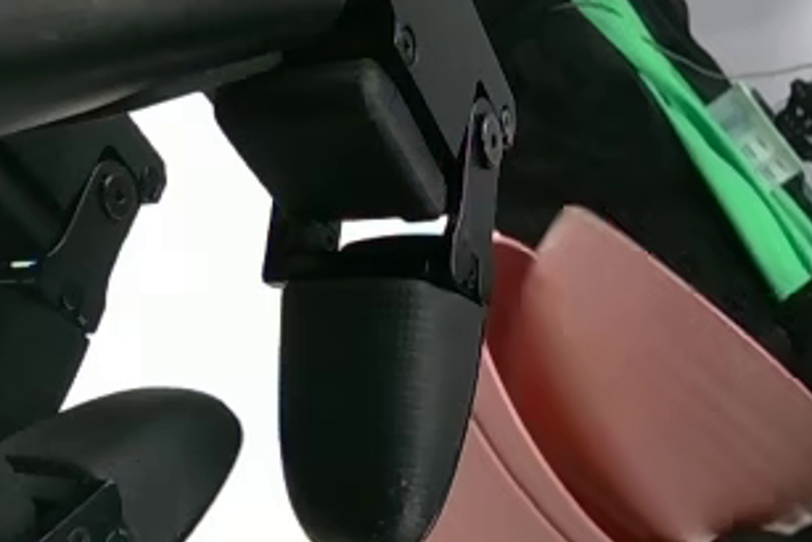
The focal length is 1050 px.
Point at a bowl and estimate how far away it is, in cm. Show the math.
Location: (665, 419)
Opposite edges: (522, 296), (779, 524)
Size in the image = √((779 - 522)² + (524 - 296)²) = 344 px
True size ≈ 9.5 cm
Distance = focal length × true size / size in the image = 1050 × 9.5 / 344 = 29.0 cm
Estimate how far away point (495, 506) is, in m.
0.279
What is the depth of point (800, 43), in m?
2.091
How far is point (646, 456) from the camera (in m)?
0.292
